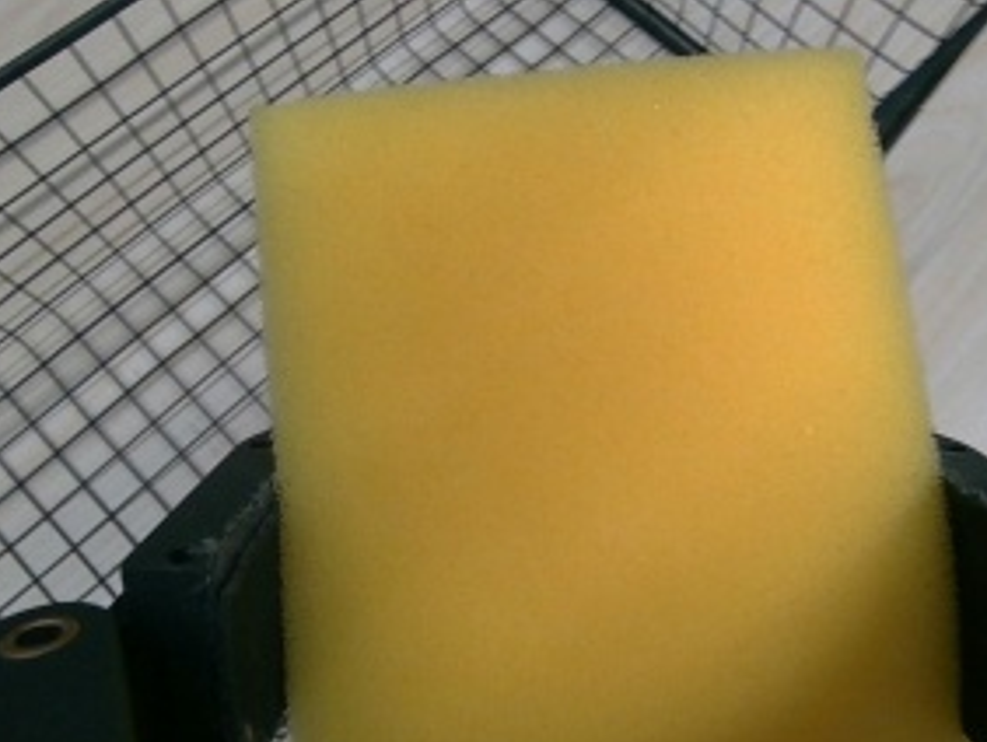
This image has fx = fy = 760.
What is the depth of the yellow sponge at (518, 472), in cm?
8.1
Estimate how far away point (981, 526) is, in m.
0.08
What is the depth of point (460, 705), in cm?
7.4
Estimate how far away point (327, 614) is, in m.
0.08
